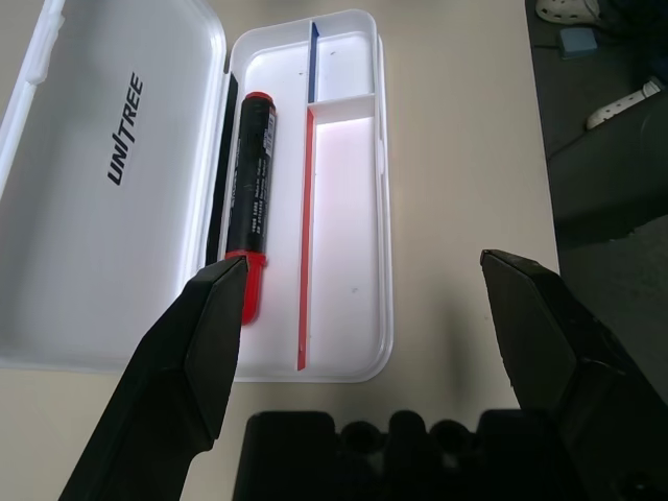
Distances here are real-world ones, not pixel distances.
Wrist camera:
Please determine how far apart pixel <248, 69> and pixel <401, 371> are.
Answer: 19 centimetres
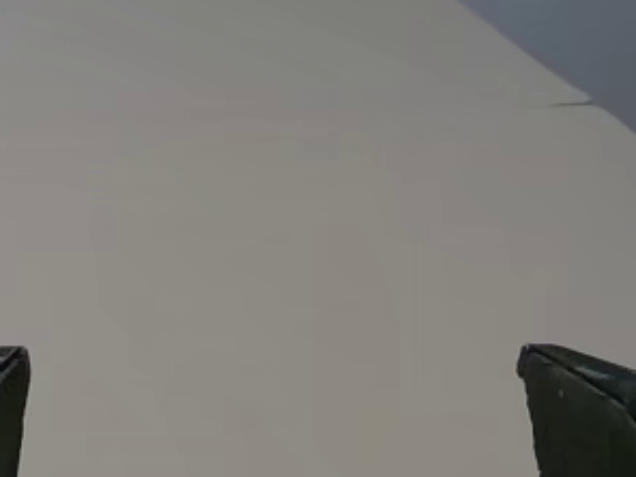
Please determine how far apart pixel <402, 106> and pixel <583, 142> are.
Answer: 9 centimetres
